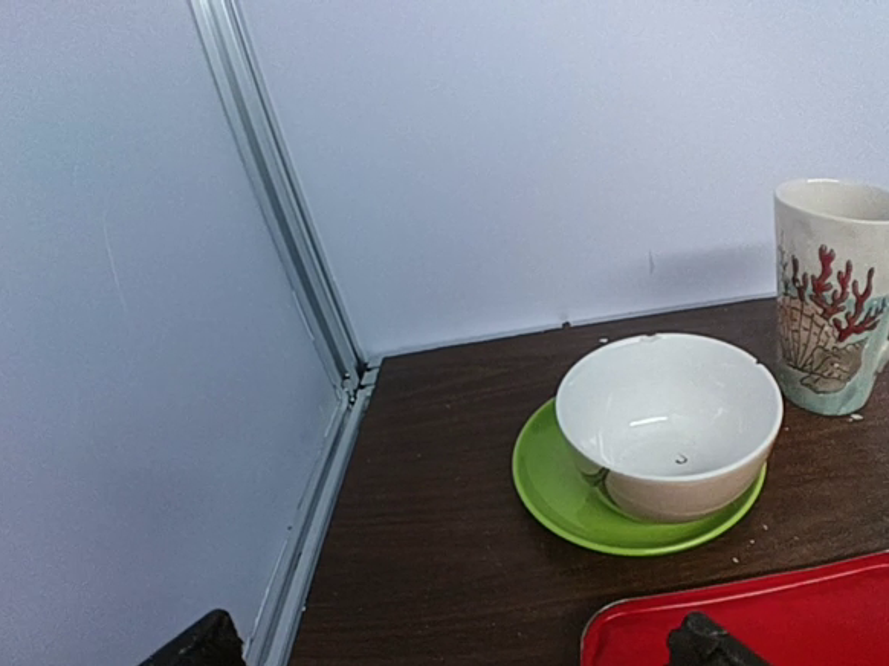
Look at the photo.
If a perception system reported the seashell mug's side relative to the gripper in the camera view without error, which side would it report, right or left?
right

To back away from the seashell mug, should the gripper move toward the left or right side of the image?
left

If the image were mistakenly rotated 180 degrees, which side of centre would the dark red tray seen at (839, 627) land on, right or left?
left

